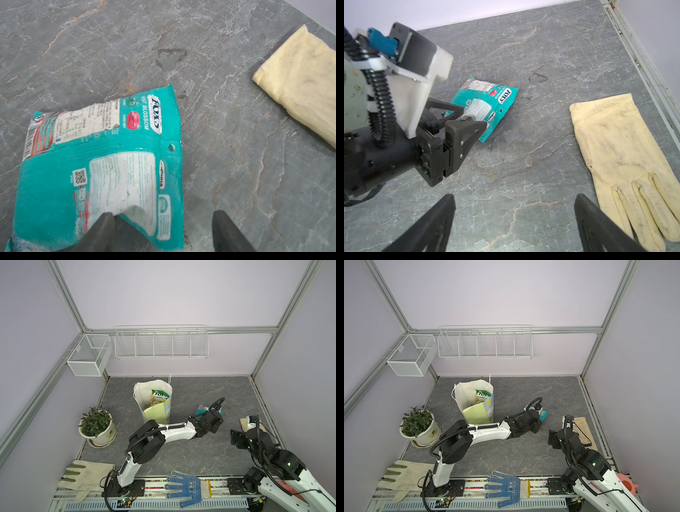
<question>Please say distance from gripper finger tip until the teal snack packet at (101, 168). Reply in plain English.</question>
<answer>Approximately 66 millimetres.</answer>
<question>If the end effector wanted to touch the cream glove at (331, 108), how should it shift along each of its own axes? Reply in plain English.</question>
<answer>It needs 204 millimetres to the right, 6 millimetres up and 130 millimetres forward.</answer>
